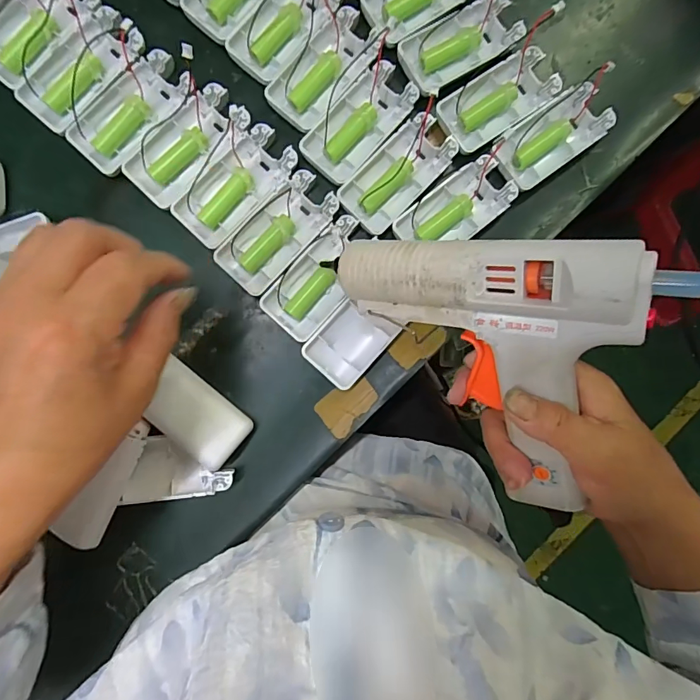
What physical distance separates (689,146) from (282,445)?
0.88 meters

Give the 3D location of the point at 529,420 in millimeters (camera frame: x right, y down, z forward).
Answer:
(97, 38, 239)

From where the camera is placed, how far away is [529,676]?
197 mm

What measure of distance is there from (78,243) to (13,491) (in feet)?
0.37

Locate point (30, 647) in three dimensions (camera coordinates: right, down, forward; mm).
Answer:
(-175, 163, 242)

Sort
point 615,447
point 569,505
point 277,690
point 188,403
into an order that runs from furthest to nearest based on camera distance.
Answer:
point 188,403, point 569,505, point 615,447, point 277,690

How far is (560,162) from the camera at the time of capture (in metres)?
0.34

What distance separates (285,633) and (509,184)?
31.8 cm

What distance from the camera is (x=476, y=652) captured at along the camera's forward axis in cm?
19.3

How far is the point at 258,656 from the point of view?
0.559 ft

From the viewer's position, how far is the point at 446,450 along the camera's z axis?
41.4cm

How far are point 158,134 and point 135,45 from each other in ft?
0.22

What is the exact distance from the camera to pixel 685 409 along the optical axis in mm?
1074

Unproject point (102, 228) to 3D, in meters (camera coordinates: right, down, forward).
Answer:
(-0.119, -0.058, 0.212)

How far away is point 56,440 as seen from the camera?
0.19 metres

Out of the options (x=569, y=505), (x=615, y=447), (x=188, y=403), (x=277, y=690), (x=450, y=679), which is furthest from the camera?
(x=188, y=403)

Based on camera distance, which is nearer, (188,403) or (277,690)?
(277,690)

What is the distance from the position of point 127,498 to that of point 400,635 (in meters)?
0.21

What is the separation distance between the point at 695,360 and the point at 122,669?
1289 mm

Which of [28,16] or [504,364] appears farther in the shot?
[28,16]

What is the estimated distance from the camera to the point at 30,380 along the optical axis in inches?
7.20

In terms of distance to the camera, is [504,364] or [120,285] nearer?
[120,285]

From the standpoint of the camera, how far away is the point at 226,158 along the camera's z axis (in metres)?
0.33
